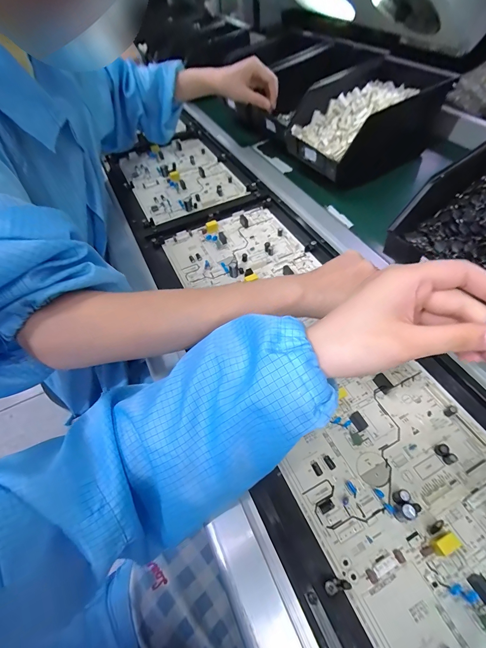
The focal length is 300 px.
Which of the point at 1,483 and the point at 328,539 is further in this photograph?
the point at 328,539

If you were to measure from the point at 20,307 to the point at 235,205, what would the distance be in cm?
41.3

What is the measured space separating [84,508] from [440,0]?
66.1cm

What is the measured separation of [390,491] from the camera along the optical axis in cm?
27.6

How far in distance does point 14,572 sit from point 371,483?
11.20 inches

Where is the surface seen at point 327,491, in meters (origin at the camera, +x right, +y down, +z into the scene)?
(0.079, 0.156, 0.280)

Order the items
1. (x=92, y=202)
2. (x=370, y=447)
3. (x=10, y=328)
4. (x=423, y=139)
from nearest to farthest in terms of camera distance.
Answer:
(x=10, y=328) < (x=370, y=447) < (x=92, y=202) < (x=423, y=139)

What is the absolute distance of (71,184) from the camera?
35.2cm

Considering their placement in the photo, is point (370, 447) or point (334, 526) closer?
point (334, 526)

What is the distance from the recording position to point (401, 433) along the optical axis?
0.31 m

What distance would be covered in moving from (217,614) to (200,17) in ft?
4.45

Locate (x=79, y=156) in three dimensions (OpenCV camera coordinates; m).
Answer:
(-0.200, -0.205, 0.368)

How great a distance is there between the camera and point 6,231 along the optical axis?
0.21 m

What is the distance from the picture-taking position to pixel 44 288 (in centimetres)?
22.8

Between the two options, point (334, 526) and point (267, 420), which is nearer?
point (267, 420)

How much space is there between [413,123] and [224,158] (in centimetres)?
35.3

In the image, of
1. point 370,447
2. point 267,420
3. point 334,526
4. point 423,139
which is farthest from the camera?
point 423,139

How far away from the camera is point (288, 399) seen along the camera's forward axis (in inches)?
7.32

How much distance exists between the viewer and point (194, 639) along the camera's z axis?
35.3 cm

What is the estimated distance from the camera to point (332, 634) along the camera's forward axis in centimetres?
22.4

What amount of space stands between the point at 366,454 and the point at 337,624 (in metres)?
0.13

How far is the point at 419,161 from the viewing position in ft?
1.86

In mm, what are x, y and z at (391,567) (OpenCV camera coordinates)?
(120, 196, 242)
